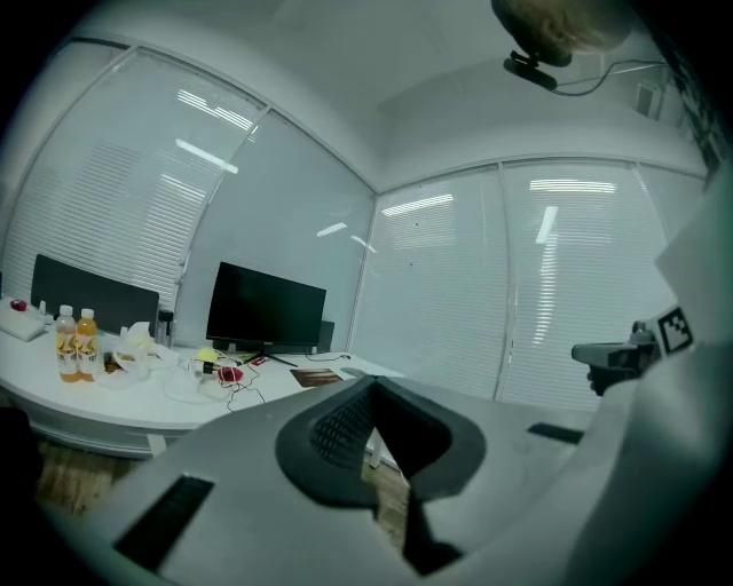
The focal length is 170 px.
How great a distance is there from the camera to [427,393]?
0.085 meters

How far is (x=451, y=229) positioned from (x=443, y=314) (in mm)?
624

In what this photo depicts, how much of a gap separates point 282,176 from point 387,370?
61.22 inches

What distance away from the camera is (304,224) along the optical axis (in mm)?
1150

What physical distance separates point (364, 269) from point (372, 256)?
0.140 metres

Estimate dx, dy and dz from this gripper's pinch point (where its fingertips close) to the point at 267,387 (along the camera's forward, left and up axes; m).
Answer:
(0.467, 0.408, -0.322)

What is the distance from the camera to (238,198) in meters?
0.798

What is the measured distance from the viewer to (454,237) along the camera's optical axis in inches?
44.72

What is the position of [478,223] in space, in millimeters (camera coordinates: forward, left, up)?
(1042, -761, 483)

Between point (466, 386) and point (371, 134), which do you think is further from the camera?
point (371, 134)

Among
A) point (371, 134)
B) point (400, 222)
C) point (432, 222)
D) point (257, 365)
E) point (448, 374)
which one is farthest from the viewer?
point (371, 134)

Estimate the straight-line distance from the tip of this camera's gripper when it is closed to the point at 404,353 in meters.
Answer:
1.159

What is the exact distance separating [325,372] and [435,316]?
30.42 inches

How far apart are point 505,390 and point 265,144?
2.127 metres

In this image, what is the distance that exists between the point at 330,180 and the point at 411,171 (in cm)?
86.4

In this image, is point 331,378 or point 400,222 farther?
point 400,222

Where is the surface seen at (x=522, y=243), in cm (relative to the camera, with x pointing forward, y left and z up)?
(83.9, -95.1, 30.8)

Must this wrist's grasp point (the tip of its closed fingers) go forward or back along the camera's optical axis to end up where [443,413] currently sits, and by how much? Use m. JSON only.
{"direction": "back", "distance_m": 0.050}

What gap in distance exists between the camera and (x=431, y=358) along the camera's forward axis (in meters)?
1.054

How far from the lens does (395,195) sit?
159.4 centimetres

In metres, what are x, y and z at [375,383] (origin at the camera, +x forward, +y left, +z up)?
(0.102, -0.004, -0.058)

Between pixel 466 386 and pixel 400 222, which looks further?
pixel 400 222

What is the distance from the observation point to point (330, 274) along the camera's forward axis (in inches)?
53.30

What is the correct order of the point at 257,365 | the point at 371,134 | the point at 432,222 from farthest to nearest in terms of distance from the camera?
the point at 371,134, the point at 432,222, the point at 257,365

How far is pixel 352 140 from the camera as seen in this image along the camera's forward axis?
1405mm

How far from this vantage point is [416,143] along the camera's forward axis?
159.3 centimetres

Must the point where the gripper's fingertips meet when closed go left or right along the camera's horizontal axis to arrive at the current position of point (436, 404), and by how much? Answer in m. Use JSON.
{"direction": "right", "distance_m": 0.024}
